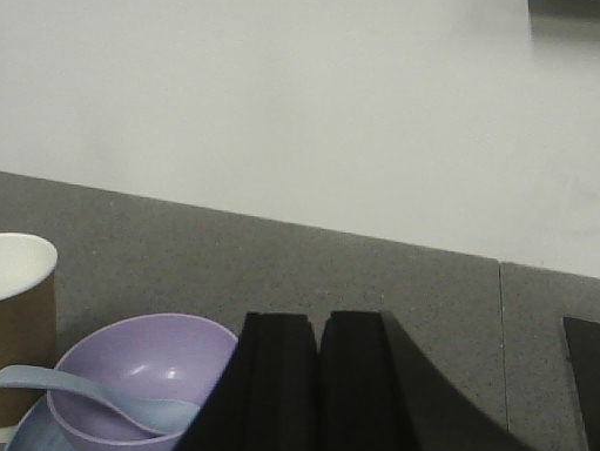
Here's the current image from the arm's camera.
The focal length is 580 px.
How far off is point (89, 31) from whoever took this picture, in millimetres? 724 millimetres
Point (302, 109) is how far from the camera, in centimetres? 68.8 centimetres
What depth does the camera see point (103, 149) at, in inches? 31.1 inches
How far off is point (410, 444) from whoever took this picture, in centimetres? 7.5 centimetres
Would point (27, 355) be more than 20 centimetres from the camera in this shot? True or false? true
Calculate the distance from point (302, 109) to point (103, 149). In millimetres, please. 287 millimetres
